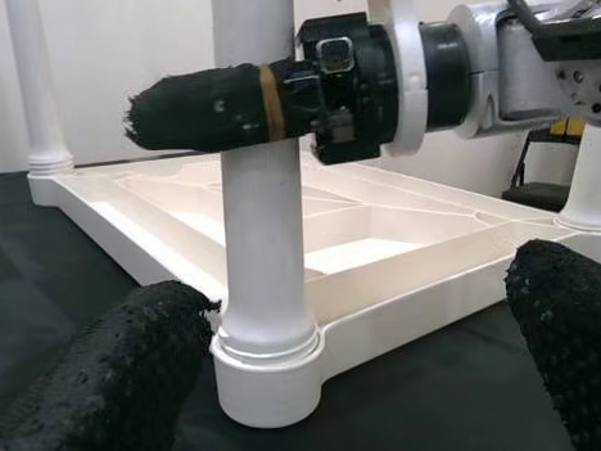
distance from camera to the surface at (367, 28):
20cm.
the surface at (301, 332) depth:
22cm.
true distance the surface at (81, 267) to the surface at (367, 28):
30cm.
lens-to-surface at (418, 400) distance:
24cm.
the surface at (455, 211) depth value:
45cm.
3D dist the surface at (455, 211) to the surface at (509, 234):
9cm.
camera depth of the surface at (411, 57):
20cm.
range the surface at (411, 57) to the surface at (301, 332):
12cm.
